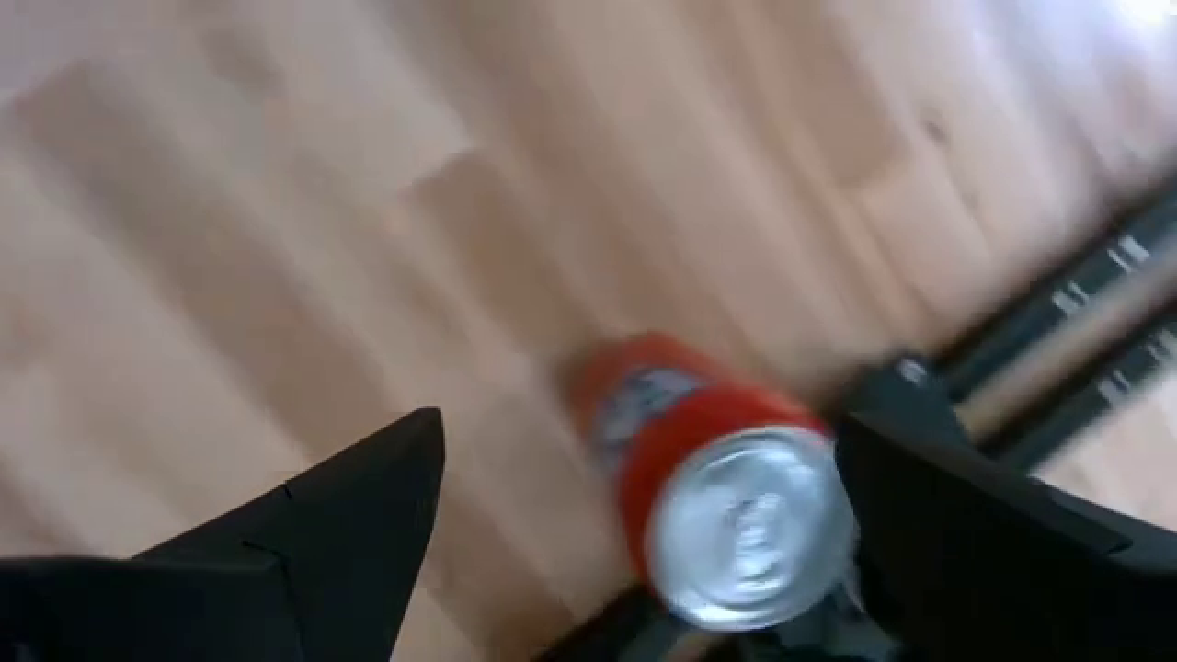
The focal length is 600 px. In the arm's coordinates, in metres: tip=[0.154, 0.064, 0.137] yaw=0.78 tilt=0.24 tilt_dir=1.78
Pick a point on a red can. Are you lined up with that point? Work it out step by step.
Red can: at (718, 480)
Where the gripper would land: (577, 318)
Gap right in the picture ≈ 0.022 m
Gap up in the picture ≈ -0.023 m
Picture right, in the arm's axes = (cos(yaw), sin(yaw)) = (cos(0.78), sin(0.78)) = (0.711, 0.703)
Picture up, in the arm's axes = (-sin(yaw), cos(yaw)) = (-0.703, 0.711)
Move = gap right * picture right + gap up * picture up = 0.022 * (0.711, 0.703) + (-0.023) * (-0.703, 0.711) = (0.032, -0.001) m
New position = tip + move = (0.154, 0.064) + (0.032, -0.001) = (0.186, 0.063) m
Length of the move = sqrt(0.032^2 + (-0.001)^2) = 0.032 m
Lined up (within 0.02 m)? 0.032 >= 0.02, so no
